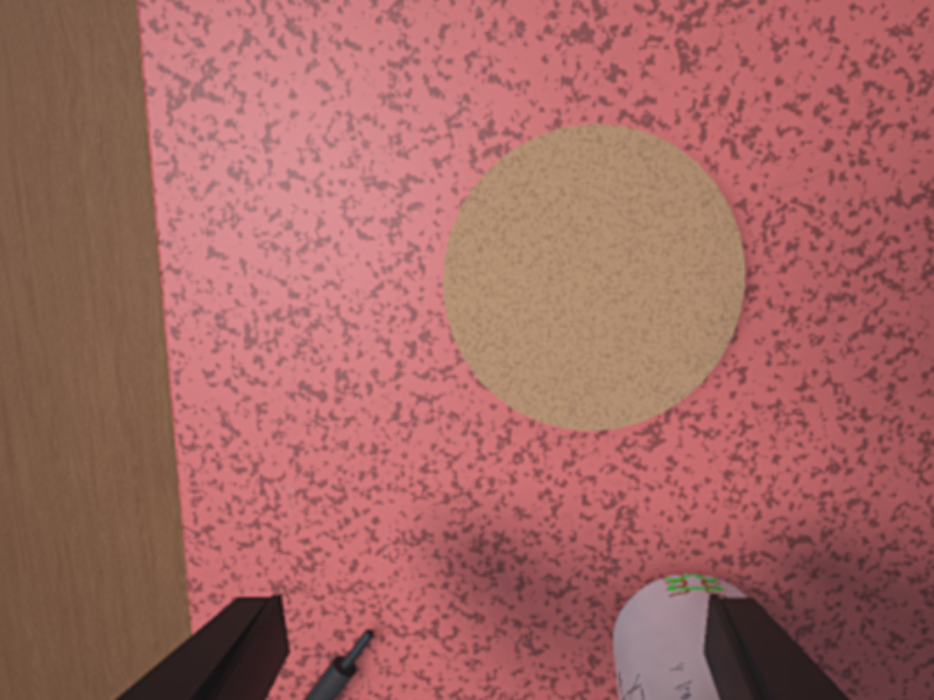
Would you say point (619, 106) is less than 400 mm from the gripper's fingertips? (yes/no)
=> yes
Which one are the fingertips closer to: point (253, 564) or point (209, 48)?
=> point (253, 564)
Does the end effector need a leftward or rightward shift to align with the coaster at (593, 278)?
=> right
